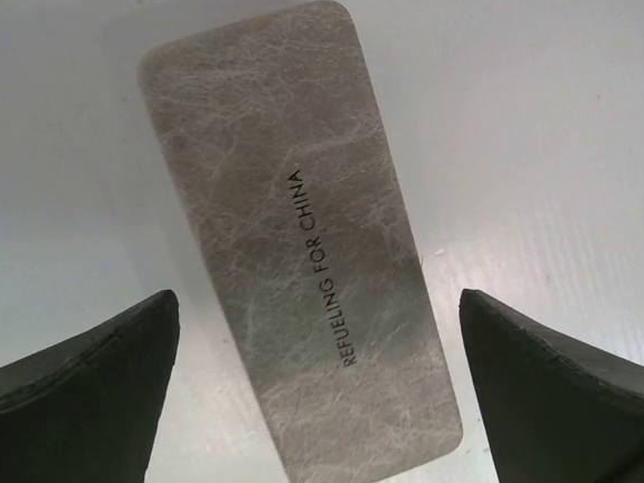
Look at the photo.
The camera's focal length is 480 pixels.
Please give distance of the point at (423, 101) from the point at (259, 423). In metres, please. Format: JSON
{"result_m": 0.144}

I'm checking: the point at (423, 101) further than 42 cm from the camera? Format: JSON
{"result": false}

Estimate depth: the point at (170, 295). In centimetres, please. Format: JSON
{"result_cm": 14.2}

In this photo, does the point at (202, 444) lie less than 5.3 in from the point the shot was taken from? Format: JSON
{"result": false}

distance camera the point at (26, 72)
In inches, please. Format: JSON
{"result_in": 6.3}

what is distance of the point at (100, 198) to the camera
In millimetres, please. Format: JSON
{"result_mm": 171}

